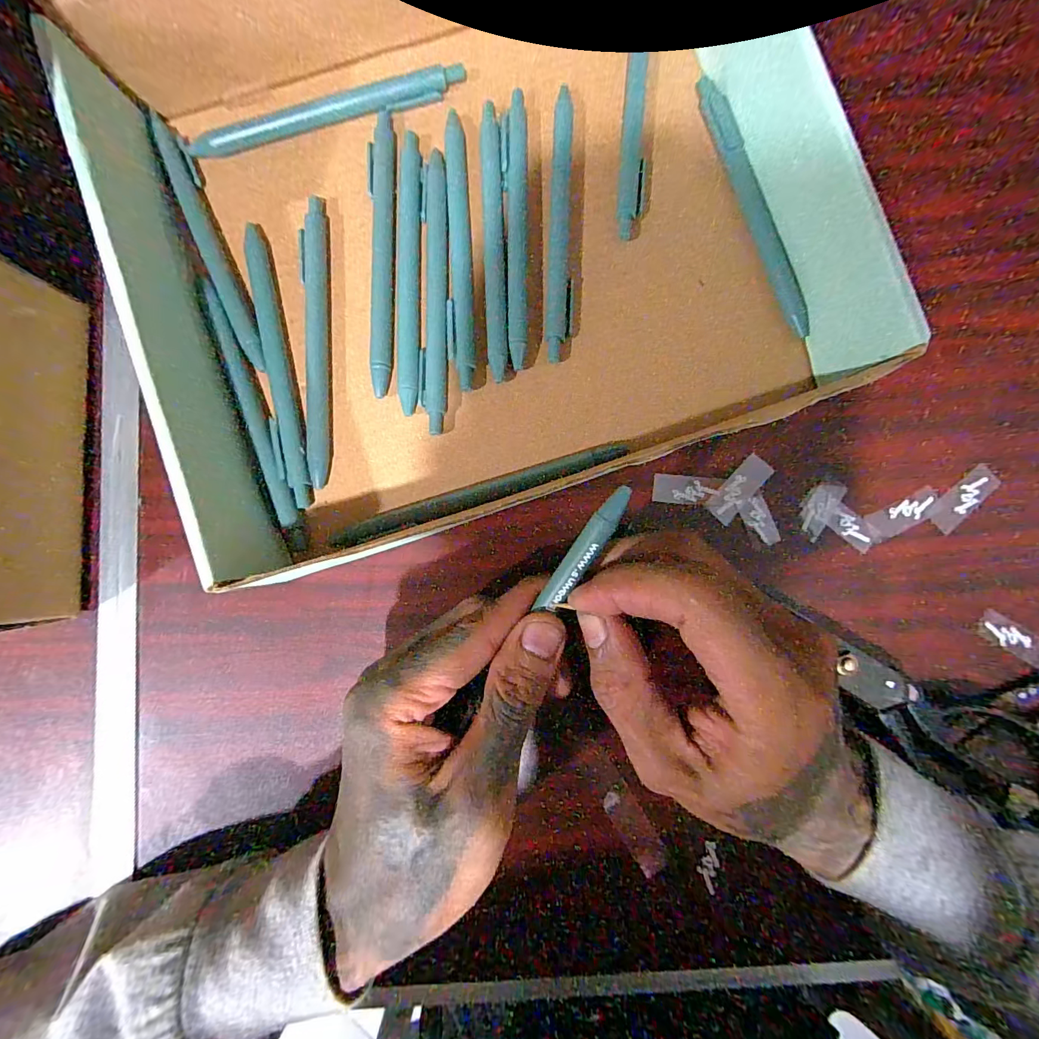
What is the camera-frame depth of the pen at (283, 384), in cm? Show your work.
Edges: (252, 224), (304, 509)
Physical span across the view ≈ 14.3 cm
Apparent span = √((304 − 252)² + (509 − 224)²) = 290 px
Focal length ≈ 440 px
Distance = focal length × physical span / apparent span = 440 × 14.3 / 290 = 21.7 cm
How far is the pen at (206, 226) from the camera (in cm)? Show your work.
Edges: (154, 113), (264, 371)
Physical span across the view ≈ 14.2 cm
Apparent span = √((264 − 154)² + (371 − 113)²) = 280 px
Distance = focal length × physical span / apparent span = 440 × 14.2 / 280 = 22.3 cm
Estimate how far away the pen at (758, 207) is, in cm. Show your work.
Edges: (702, 76), (804, 339)
Physical span across the view ≈ 14.4 cm
Apparent span = √((804 − 702)² + (339 − 76)²) = 282 px
Distance = focal length × physical span / apparent span = 440 × 14.4 / 282 = 22.5 cm
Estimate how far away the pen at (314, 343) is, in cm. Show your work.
Edges: (314, 195), (319, 489)
Physical span across the view ≈ 14.7 cm
Apparent span = √((319 − 314)² + (489 − 195)²) = 294 px
Distance = focal length × physical span / apparent span = 440 × 14.7 / 294 = 22.0 cm
